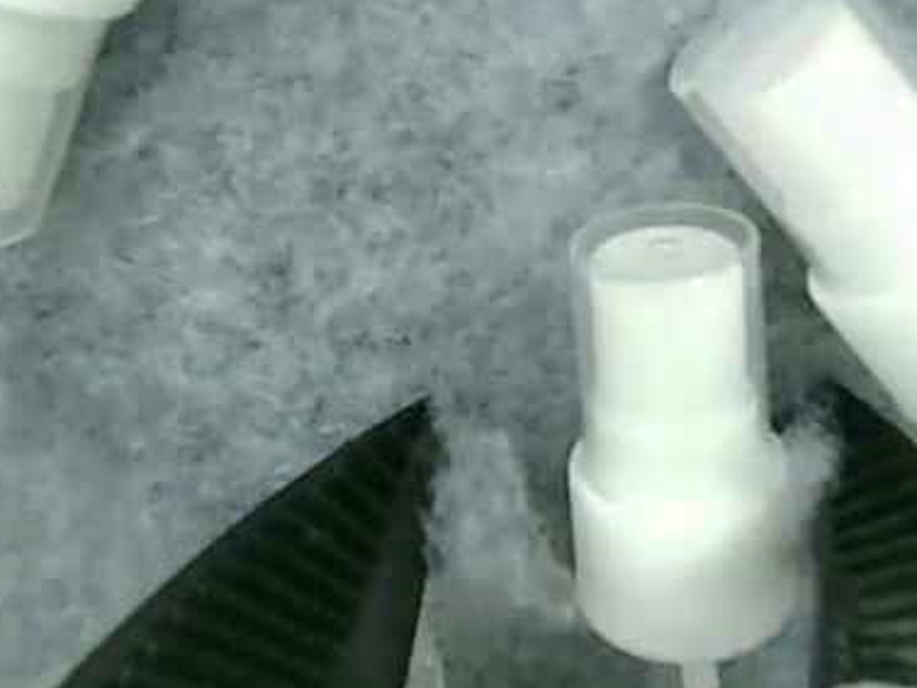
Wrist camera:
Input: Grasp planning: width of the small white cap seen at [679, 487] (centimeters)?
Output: Maybe 1.8 cm.
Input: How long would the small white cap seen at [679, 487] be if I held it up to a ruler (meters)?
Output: Probably 0.044 m.
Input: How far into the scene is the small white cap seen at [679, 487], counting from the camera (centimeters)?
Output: Maybe 10.2 cm.
